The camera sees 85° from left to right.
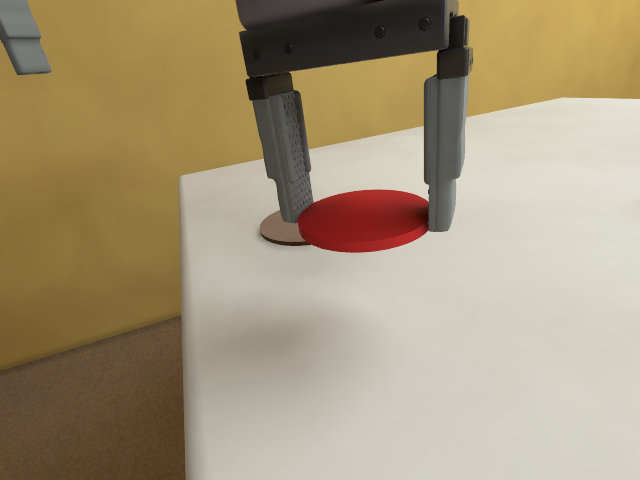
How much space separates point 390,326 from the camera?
0.794 feet

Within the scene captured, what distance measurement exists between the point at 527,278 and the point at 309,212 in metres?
0.182

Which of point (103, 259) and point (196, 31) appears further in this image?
point (103, 259)

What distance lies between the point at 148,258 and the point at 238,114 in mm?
668

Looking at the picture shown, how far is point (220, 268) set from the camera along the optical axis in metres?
0.349

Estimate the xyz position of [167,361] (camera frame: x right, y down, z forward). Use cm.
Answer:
(-55.9, 44.6, 128.3)

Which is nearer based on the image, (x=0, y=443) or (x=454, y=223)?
(x=454, y=223)

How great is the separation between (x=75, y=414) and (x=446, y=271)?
1322mm

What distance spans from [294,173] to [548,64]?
2.092m

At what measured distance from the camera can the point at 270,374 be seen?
0.710ft

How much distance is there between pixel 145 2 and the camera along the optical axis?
3.605 feet

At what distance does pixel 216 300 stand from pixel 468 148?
1.809 feet

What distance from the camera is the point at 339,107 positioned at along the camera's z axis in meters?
1.444

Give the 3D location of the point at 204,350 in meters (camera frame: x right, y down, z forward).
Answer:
(-0.081, 0.077, 0.244)

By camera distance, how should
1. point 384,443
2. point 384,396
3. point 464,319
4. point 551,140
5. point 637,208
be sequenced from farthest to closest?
point 551,140 > point 637,208 > point 464,319 > point 384,396 > point 384,443

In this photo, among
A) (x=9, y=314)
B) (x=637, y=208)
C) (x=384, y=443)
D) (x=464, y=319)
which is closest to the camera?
(x=384, y=443)

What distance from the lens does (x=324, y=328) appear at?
0.249 m

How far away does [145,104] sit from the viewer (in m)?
1.199

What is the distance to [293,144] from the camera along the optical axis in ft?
0.678

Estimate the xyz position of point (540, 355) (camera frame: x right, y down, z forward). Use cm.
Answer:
(12.8, 6.7, 20.4)

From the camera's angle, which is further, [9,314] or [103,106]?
[9,314]

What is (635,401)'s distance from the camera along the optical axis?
0.172m

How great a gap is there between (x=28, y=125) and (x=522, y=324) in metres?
1.437
